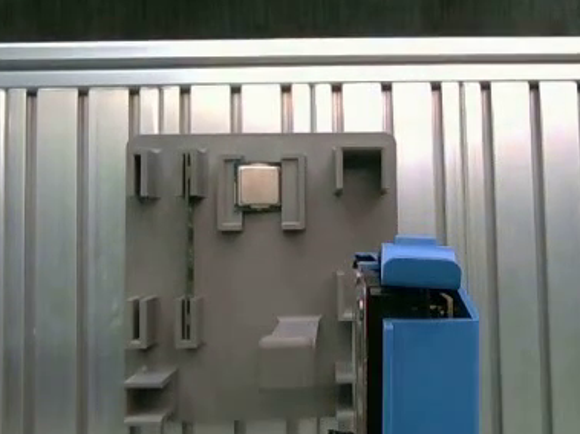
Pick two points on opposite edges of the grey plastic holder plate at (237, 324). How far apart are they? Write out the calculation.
Actual size ≈ 21.3 cm
Edge pixels: (260, 135), (260, 417)
Size in the image = 417 - 135 = 282 px
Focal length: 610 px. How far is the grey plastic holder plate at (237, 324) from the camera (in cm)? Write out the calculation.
Distance = focal length × actual size / size in the image = 610 × 21.3 / 282 = 46.1 cm
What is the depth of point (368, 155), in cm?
46.2
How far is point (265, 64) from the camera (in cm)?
48.3
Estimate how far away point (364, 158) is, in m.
0.47
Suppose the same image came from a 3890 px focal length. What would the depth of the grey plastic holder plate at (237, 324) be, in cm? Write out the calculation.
Distance = focal length × actual size / size in the image = 3890 × 21.3 / 282 = 293.8 cm
